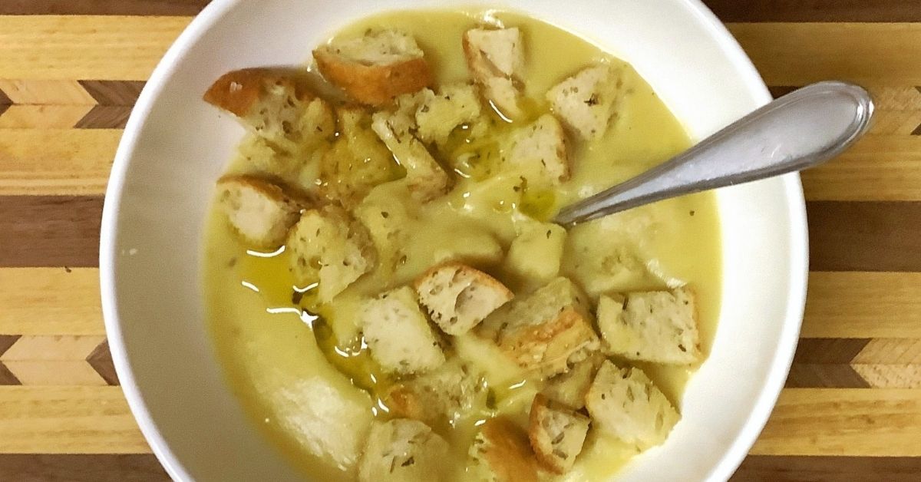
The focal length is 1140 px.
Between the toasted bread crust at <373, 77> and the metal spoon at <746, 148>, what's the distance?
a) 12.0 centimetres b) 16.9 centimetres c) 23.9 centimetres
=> a) 12.0 centimetres
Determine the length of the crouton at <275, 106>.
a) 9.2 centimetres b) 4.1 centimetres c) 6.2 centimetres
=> b) 4.1 centimetres
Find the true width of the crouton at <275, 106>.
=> 2.3 centimetres.
